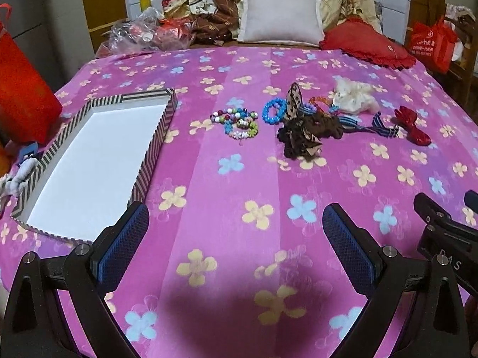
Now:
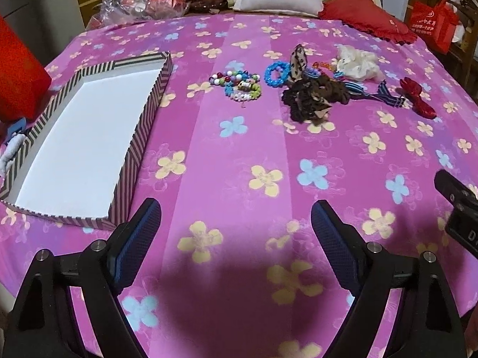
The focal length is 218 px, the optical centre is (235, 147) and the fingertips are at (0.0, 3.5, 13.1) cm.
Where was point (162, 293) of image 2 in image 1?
[161, 310]
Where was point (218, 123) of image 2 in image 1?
[216, 160]
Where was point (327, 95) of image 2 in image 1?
[320, 132]
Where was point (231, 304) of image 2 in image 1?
[222, 322]
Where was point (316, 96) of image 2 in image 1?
[308, 134]
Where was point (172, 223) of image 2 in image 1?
[173, 250]
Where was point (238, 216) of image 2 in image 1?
[231, 246]
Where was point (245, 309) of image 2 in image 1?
[234, 327]
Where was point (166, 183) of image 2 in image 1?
[168, 215]
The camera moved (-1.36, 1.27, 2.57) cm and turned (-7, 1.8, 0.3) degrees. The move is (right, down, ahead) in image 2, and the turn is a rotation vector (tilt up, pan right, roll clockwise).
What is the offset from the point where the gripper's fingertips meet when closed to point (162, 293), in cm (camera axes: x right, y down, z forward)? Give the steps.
In image 1: (161, 310)
Lens distortion: too large to triangulate
Depth by eye ≈ 14.9 cm
Right of the camera ≈ -6.3 cm
Down from the camera ≈ 12.6 cm
From the fingertips = (right, down, depth) - fingertips = (-6.3, 12.6, 14.9) - (0.0, 3.5, 13.1) = (-6.3, 9.1, 1.8) cm
Between the fingers? no
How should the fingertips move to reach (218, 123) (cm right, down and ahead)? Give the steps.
In image 1: (216, 160)
Lens distortion: too large to triangulate
Depth by eye ≈ 28.6 cm
Right of the camera = (x - centre x) * depth / focal length = (218 - 235) * 28.6 / 218 = -2.2 cm
Down from the camera = (y - centre y) * depth / focal length = (123 - 147) * 28.6 / 218 = -3.1 cm
From the fingertips = (right, down, depth) - fingertips = (-2.2, -3.1, 28.6) - (0.0, 3.5, 13.1) = (-2.2, -6.6, 15.5) cm
Between the fingers? no
